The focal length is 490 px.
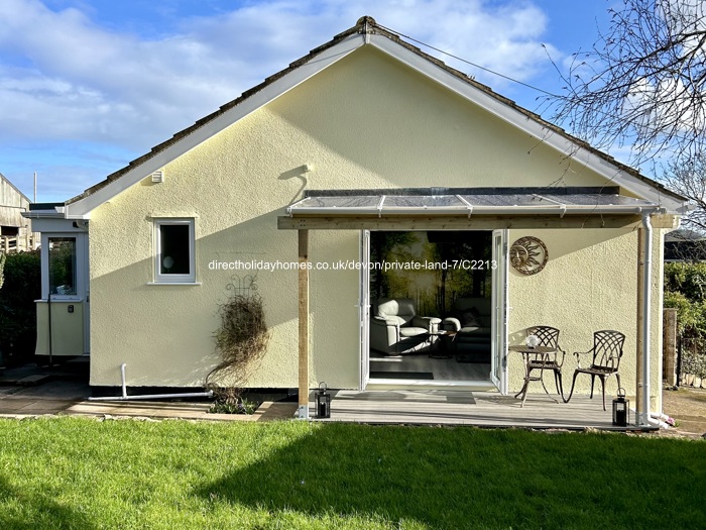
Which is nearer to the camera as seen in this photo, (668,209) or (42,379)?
(668,209)

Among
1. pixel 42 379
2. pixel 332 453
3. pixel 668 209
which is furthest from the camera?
pixel 42 379

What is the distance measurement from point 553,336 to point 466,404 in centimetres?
234

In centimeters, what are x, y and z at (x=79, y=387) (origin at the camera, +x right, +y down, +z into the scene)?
(-652, 291, 1171)

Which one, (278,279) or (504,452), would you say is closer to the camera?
(504,452)

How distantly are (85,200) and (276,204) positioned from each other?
3.95m

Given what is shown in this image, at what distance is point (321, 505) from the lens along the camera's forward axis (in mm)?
5605

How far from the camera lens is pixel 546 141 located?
31.9 feet

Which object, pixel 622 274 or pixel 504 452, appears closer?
pixel 504 452

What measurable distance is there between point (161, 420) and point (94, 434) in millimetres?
1237

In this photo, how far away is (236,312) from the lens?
10.3 metres

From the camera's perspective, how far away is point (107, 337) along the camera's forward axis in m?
10.6

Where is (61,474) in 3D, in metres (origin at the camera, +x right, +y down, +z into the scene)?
(-3.79, 2.73, 6.39)

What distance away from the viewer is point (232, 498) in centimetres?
575

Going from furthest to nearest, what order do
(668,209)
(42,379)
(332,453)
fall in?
(42,379), (668,209), (332,453)

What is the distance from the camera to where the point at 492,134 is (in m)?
10.1

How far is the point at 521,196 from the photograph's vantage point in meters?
9.87

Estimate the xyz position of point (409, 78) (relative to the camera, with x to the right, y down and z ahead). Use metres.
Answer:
(1.18, -3.86, 10.17)

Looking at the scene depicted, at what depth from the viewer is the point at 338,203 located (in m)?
9.38

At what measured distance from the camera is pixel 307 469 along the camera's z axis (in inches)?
258

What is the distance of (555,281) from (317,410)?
5510 millimetres

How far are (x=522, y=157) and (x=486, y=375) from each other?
513 cm

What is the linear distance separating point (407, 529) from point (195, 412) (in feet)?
19.2
